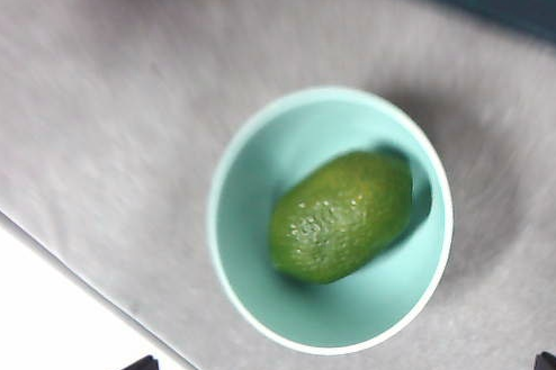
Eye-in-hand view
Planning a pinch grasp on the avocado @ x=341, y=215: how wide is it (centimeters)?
5
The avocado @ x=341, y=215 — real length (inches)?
3
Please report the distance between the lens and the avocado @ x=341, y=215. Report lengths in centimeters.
24
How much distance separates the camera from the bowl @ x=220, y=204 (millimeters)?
264
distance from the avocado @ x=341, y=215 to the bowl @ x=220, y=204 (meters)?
0.07
